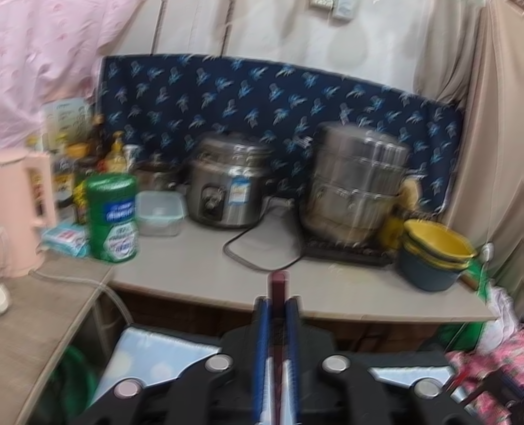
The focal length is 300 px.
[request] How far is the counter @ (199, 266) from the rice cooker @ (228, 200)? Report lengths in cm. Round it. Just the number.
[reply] 22
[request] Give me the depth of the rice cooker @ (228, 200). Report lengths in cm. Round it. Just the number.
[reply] 83
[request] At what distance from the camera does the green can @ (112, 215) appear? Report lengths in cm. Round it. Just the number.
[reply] 58
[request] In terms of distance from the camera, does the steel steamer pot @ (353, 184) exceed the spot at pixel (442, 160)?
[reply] no
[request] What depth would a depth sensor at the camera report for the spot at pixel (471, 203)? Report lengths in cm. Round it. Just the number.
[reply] 98
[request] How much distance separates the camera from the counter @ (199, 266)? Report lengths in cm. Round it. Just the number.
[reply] 69
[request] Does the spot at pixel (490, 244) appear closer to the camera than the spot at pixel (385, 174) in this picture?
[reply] no
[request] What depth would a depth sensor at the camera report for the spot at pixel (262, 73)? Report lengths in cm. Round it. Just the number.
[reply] 97
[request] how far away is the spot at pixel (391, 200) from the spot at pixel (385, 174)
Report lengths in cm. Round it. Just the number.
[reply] 10
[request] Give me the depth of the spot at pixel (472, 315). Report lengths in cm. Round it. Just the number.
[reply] 66
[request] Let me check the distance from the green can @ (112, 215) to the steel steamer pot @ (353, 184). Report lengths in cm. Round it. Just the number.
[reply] 58
